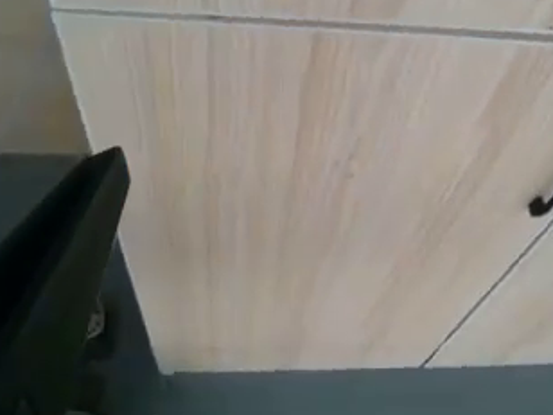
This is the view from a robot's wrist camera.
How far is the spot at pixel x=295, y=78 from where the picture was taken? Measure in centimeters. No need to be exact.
44 centimeters
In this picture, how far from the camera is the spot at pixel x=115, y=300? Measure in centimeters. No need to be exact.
110 centimeters
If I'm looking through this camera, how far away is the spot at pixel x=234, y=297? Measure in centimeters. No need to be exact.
81 centimeters
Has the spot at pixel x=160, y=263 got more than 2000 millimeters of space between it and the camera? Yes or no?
No
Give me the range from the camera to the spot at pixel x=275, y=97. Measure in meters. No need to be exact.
0.46 meters
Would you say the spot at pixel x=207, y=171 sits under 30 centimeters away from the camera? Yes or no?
No
